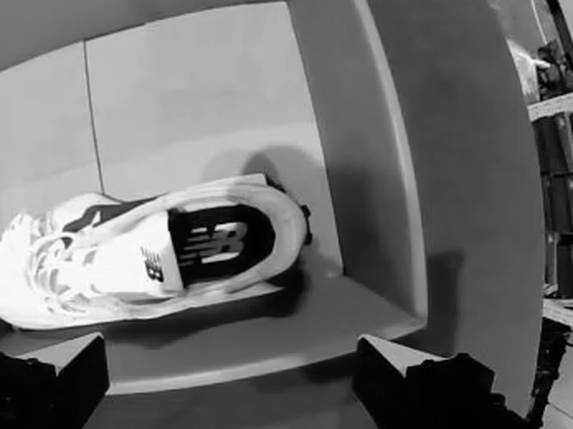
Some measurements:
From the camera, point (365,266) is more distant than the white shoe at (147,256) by 69 mm.
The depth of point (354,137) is 254 mm.
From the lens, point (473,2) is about 368 mm away.
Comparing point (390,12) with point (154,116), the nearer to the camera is point (154,116).
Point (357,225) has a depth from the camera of 283 mm.
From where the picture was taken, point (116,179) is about 293 mm away.
